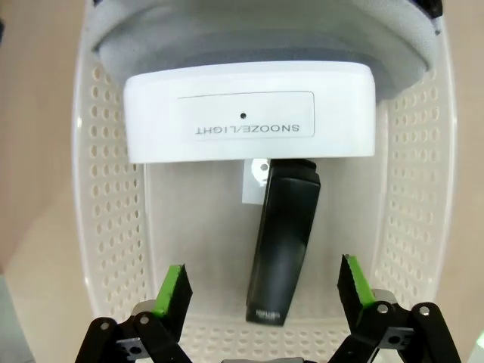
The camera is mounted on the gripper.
What is the distance between the stapler at column 283, row 241 and the white box at column 249, row 113, measured point to point in inches? Reply in plain English. -> The 3D distance between the stapler and the white box comes to 3.2 inches.
What's the actual width across the white box in inches? Reply in plain English. -> The white box has a width of 1.8 inches.
Which is more close to camera, the stapler or the white box? Reply in plain English. -> Looking at the stapler and the white box, what sits nearer the lens is the white box.
